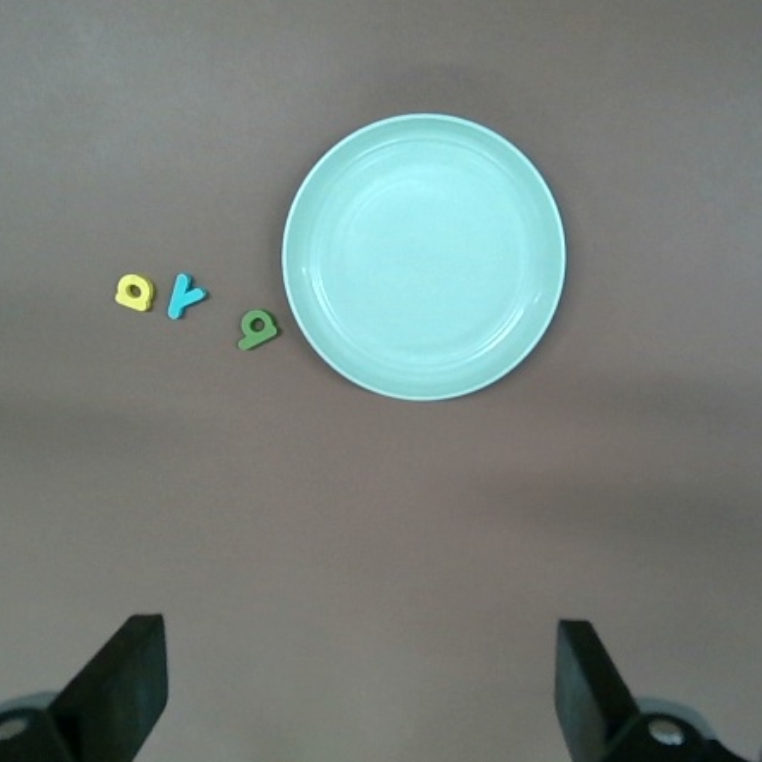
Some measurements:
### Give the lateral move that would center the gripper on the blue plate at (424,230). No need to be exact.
1 inch right

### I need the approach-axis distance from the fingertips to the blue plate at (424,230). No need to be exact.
13 inches

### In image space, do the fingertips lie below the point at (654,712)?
no

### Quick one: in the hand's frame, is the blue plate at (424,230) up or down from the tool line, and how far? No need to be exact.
5 inches up

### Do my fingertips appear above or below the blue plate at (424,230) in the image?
below

